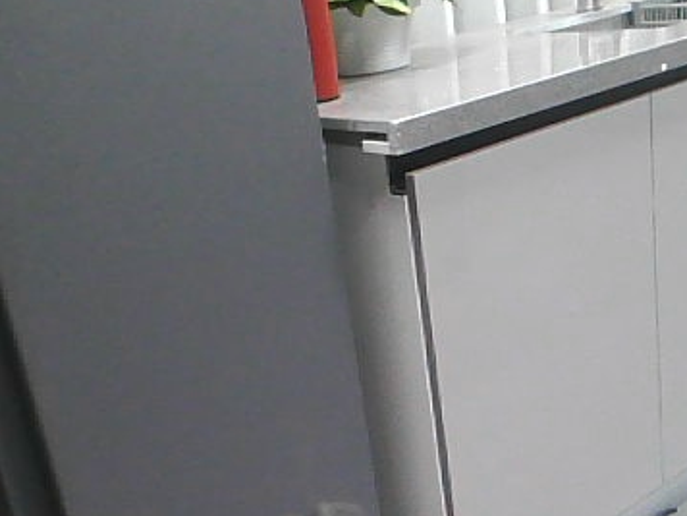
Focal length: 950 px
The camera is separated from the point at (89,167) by 0.85 m.
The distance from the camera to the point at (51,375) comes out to 0.85 m.
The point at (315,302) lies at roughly 1.08 m from the camera.
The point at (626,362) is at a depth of 1.60 m.
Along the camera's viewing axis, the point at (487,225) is 1.30 m out.
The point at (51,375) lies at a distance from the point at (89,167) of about 0.19 m.
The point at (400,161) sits 1.20 m from the camera.
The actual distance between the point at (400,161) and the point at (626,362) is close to 0.63 m.
